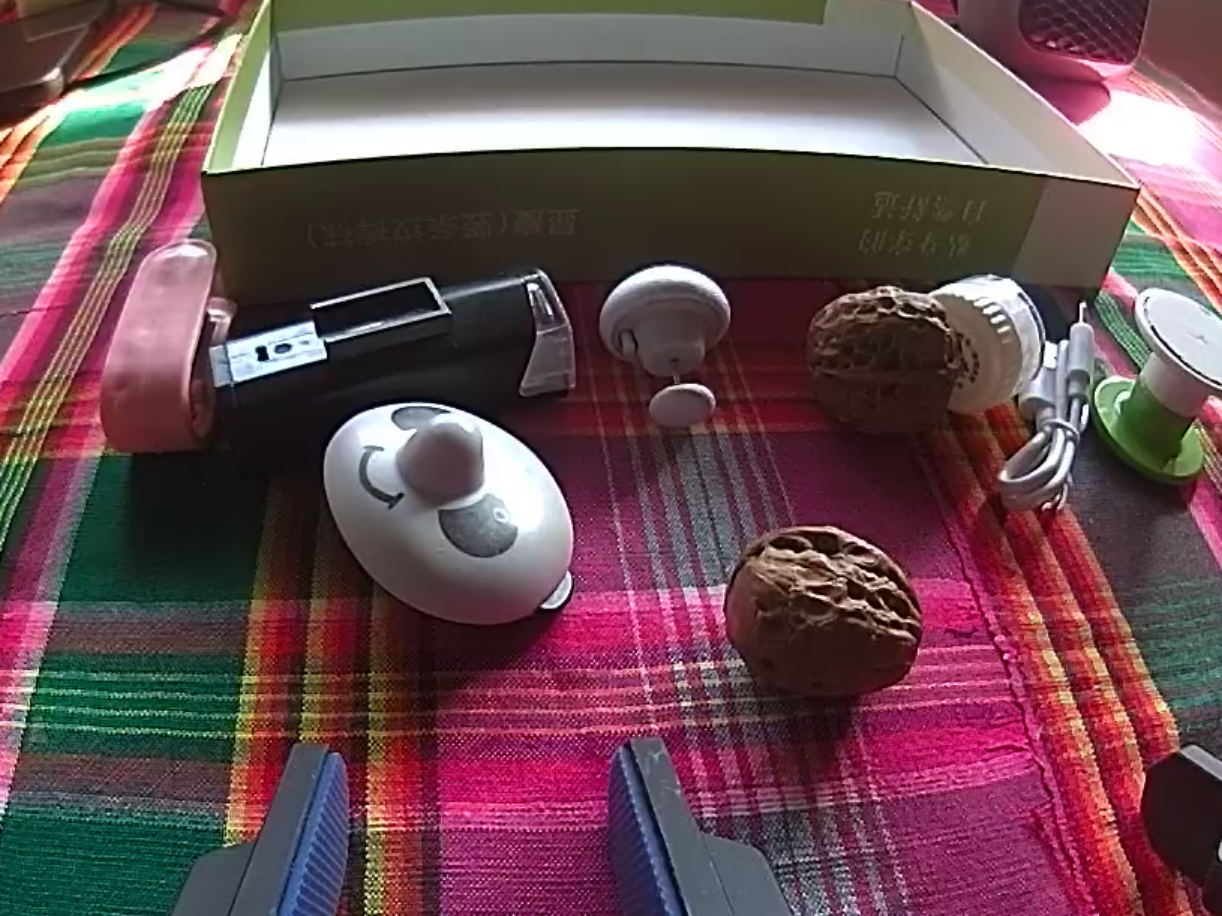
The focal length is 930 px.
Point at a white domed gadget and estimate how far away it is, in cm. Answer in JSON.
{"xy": [447, 508], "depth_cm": 13.7}
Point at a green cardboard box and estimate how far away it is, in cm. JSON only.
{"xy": [372, 95], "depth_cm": 28.4}
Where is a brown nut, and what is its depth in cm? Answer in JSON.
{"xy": [822, 609], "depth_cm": 12.0}
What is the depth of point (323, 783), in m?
0.108
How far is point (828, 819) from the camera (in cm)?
12.3
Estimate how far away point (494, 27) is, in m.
0.288
